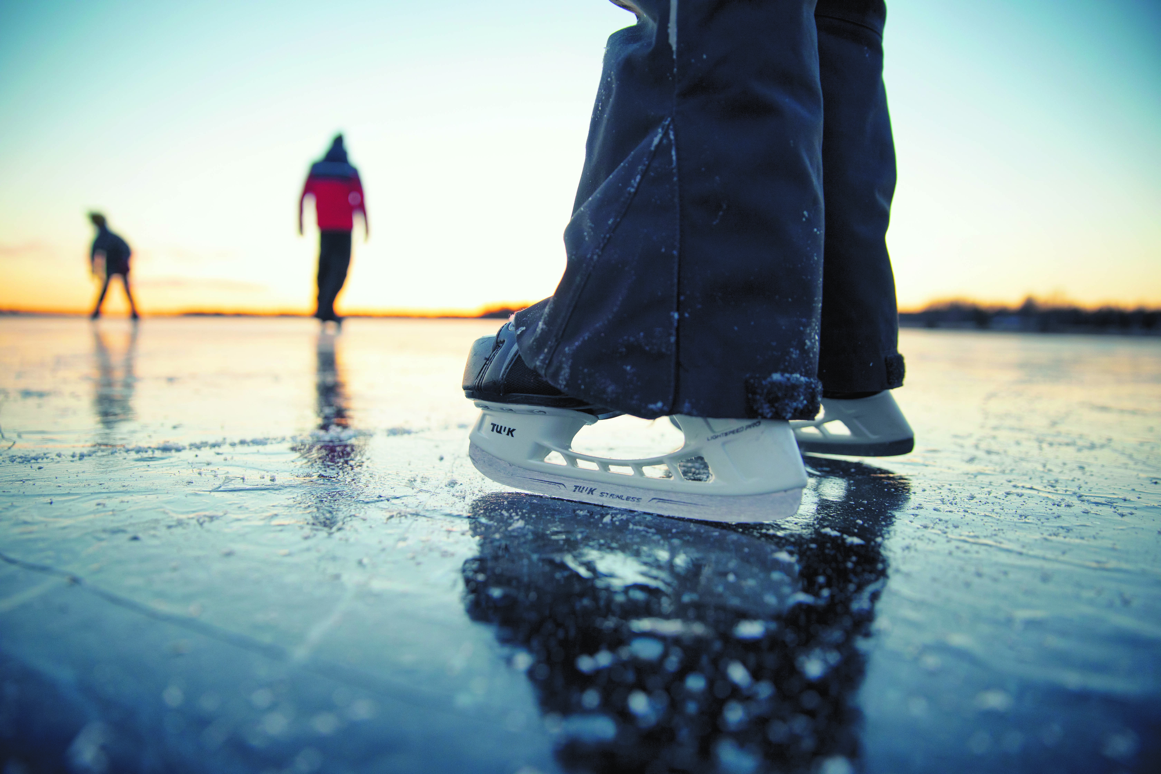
Operator: Is the steel skate blade at [640, 493] farther from the camera than the surface at [835, 344]? True or false?
Robot: false
Operator: Which is at a greater distance from the camera, the ice skate at [644, 483] or the surface at [842, 240]?
Robot: the surface at [842, 240]
Operator: Distance between the ice skate at [644, 483] and the steel skate blade at [640, 493] please
Give it in cm.
Robot: 0.9 cm
Operator: Judging by depth only, is the surface at [677, 350] nearer to the viewer than the surface at [849, 65]? True or false?
Robot: true
